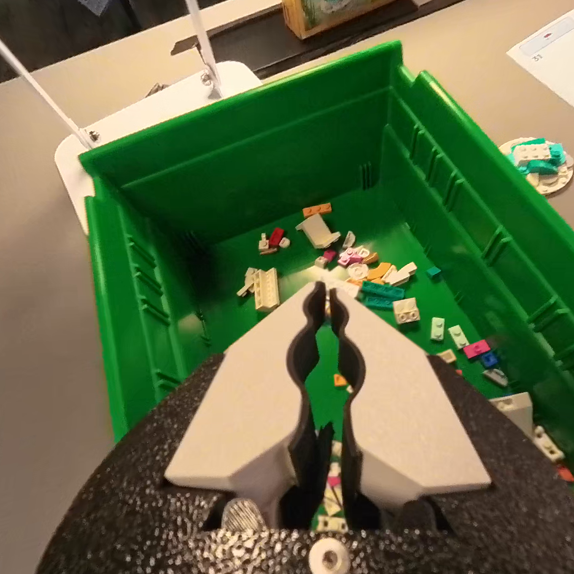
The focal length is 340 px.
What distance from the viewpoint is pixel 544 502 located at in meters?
0.05

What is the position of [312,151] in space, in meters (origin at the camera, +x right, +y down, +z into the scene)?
(0.022, -0.099, 0.266)

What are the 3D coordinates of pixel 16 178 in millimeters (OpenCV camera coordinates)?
(-273, -107, 401)

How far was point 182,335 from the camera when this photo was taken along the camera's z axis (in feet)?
0.73

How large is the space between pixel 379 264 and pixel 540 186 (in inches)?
5.90

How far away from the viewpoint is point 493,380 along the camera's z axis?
204mm

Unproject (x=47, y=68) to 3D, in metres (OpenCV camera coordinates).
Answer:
(-0.290, -0.265, 0.495)

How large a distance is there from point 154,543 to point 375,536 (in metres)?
0.04

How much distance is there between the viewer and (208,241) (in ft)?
0.99

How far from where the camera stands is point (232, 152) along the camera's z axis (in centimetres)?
25.1

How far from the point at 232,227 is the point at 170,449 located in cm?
24.4

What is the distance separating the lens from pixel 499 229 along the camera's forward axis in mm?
176

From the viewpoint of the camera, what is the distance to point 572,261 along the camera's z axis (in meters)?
0.14

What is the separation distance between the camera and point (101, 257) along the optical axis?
7.44 inches

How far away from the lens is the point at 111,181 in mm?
242

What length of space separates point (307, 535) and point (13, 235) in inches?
16.21
